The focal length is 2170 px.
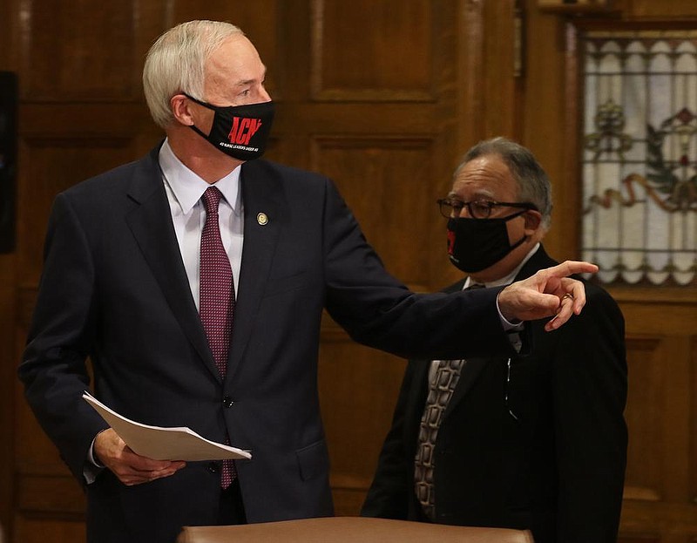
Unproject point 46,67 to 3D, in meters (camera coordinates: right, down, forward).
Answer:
(-1.09, -0.74, 7.85)

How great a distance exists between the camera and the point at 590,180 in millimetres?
7488

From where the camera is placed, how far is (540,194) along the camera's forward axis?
5789 millimetres

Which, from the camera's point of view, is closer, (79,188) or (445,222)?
(79,188)

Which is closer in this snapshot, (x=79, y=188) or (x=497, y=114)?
(x=79, y=188)

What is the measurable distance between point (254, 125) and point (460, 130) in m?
2.65

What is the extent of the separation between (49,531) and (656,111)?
265 centimetres

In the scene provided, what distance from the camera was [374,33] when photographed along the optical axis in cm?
746

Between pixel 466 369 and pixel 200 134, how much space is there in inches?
41.5

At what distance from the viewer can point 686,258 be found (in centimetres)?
742

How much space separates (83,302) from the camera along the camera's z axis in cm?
464

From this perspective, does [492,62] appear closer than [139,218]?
No

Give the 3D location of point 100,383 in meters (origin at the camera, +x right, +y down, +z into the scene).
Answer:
(-0.54, 0.24, 4.75)

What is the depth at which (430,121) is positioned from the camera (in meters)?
7.44

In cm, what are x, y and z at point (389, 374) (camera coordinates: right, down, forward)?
(14, 36, 752)

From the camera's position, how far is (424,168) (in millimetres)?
7484

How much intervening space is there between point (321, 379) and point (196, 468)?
3.00m

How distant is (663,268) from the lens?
744 centimetres

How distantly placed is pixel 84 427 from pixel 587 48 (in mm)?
3451

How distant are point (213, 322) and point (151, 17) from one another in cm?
322

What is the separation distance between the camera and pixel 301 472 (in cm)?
473
